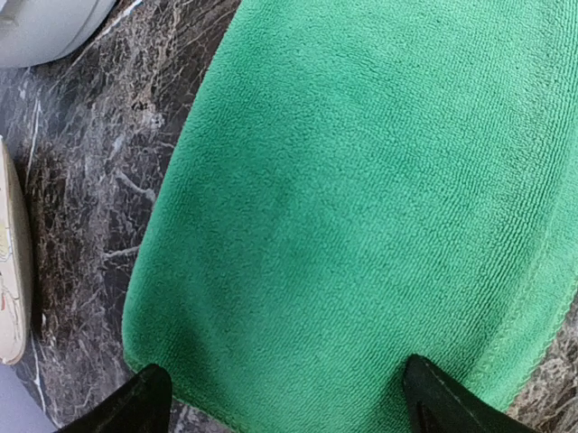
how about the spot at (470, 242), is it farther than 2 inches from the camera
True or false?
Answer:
True
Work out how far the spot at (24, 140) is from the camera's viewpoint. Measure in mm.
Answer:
184 millimeters from the camera.
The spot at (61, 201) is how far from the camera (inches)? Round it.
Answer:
About 6 inches from the camera.
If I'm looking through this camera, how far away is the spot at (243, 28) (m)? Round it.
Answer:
The camera is 0.10 meters from the spot at (243, 28).
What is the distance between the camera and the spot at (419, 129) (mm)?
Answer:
That's 89 millimeters.
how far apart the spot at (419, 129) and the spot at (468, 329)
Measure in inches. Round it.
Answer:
About 3 inches apart.
